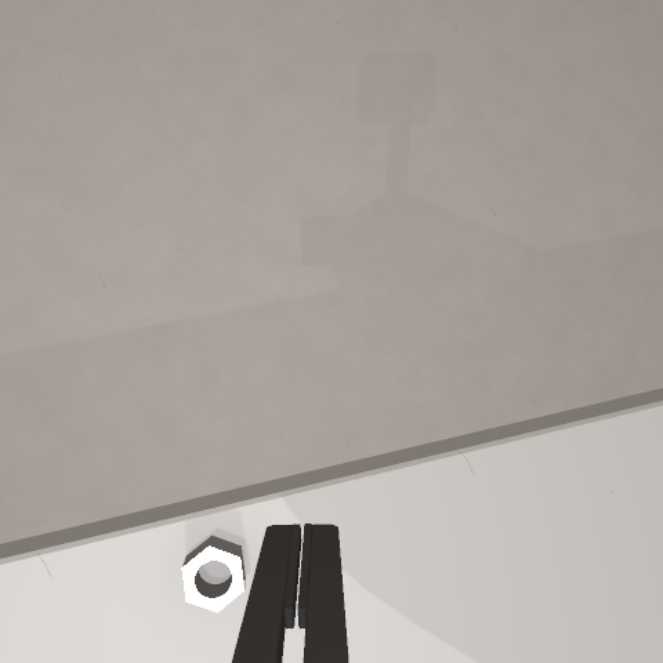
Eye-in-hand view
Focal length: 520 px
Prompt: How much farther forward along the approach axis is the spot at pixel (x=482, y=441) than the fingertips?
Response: 0.131 meters

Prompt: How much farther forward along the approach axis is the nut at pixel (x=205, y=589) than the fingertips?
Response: 0.076 meters

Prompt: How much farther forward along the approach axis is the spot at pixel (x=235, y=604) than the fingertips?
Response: 0.079 meters

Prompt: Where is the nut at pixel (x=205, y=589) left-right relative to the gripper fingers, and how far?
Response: 0.051 meters left

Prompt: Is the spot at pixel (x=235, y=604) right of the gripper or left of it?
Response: Left

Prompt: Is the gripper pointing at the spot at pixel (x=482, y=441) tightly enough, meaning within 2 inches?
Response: No

